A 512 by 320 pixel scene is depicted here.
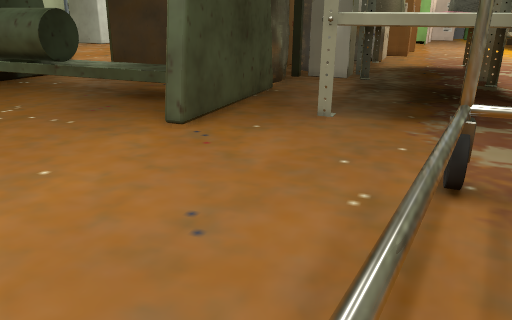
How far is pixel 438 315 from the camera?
0.374 meters

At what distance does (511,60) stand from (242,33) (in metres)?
2.999

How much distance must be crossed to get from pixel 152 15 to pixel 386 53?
2.222 meters

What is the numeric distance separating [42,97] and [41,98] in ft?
0.068

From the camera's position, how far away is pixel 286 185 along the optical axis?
0.671 meters

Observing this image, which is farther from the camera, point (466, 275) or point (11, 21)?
point (11, 21)

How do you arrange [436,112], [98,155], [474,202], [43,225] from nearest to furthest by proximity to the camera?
[43,225], [474,202], [98,155], [436,112]

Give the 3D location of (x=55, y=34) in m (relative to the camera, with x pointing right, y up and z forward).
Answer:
(-0.766, 0.479, 1.564)

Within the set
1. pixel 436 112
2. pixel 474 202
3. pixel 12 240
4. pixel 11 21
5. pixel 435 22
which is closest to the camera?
pixel 12 240

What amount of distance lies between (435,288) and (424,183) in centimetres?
16.3

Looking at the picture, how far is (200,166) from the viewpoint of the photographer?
0.755 m

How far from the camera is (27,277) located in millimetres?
420

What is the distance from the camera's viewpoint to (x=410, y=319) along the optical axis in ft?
1.207

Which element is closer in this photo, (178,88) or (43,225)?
(43,225)

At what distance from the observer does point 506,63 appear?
3.082 m

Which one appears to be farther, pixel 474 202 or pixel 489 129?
pixel 489 129

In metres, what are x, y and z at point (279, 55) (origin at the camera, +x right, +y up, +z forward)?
(0.106, 0.469, 1.839)

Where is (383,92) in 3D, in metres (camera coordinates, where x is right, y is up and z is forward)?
(0.509, 0.270, 1.636)

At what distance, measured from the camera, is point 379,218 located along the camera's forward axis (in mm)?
561

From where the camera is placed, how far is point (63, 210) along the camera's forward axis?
571 millimetres

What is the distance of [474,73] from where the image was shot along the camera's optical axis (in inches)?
23.85

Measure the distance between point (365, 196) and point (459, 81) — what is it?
166.4 cm

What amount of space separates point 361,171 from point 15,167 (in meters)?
0.623
